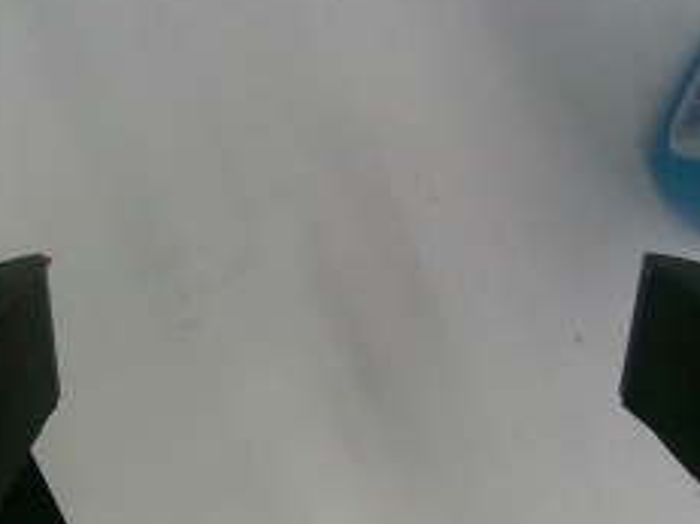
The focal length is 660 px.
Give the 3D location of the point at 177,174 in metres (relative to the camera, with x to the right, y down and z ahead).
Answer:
(-0.058, -0.029, 0.214)

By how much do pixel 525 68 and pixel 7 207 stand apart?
6.94 inches

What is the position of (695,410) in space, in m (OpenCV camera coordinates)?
(0.045, 0.019, 0.092)

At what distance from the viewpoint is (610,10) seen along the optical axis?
8.04 inches

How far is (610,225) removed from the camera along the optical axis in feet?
0.70

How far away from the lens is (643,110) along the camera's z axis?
0.21 meters

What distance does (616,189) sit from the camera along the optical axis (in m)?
0.21

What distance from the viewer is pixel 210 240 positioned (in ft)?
0.71

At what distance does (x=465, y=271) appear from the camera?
21.7cm

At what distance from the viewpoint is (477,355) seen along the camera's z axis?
0.22 meters

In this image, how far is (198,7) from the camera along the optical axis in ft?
0.67

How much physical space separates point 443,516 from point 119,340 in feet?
0.41

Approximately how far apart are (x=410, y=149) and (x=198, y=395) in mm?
109

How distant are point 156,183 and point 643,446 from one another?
179mm

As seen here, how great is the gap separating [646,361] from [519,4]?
0.458 ft

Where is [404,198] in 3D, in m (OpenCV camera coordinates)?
(0.017, -0.020, 0.214)

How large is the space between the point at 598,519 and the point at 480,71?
149 mm

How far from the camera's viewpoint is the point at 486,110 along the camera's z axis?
8.24 inches
